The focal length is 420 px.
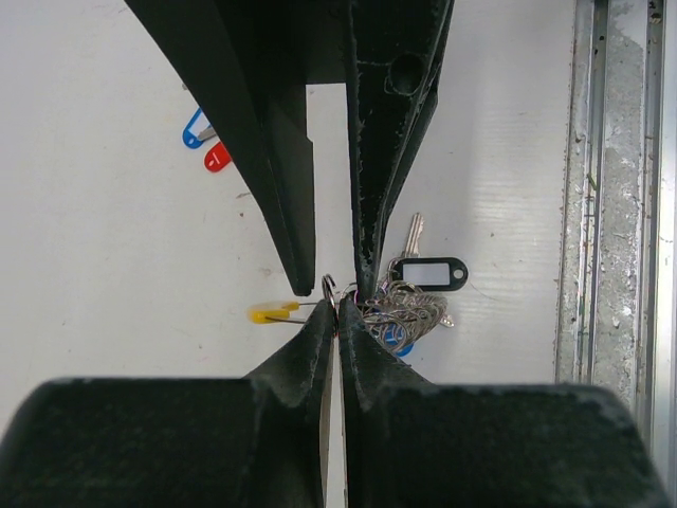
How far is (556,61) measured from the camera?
10.65 inches

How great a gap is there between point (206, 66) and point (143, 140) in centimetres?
33.8

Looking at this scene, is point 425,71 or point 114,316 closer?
point 425,71

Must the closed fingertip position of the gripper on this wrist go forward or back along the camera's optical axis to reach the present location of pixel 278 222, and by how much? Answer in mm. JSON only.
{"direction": "back", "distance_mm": 25}

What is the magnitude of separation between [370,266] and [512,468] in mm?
104

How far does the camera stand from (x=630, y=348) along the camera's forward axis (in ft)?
0.773

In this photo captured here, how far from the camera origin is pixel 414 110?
97mm

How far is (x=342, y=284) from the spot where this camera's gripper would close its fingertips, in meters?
0.148

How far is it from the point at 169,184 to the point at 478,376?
0.969 feet

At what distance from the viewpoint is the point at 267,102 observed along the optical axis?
0.334ft

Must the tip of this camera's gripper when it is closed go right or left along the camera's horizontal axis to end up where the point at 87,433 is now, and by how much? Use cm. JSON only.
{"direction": "left", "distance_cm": 2.0}

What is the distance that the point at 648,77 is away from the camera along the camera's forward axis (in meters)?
0.255

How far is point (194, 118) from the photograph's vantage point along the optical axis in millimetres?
363

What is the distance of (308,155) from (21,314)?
41.0 centimetres

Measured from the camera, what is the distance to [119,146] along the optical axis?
395 millimetres

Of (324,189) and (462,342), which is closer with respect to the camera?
(462,342)

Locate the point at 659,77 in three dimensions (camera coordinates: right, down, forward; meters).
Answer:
(0.198, -0.111, 0.253)

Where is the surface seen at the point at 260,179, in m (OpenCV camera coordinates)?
(-0.022, -0.022, 0.114)

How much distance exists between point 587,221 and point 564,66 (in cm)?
10.5

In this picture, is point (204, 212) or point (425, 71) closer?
point (425, 71)

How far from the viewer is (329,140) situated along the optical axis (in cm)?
31.9

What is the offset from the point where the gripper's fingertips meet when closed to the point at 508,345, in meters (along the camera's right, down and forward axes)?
(0.104, 0.036, 0.105)

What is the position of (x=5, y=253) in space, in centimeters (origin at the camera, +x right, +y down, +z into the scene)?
(-34.7, -0.5, 42.7)

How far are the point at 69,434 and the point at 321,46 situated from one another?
0.413ft

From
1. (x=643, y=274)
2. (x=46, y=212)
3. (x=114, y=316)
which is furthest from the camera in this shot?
(x=46, y=212)

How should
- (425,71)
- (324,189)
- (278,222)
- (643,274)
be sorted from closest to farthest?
1. (425,71)
2. (278,222)
3. (643,274)
4. (324,189)

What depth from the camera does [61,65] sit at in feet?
1.458
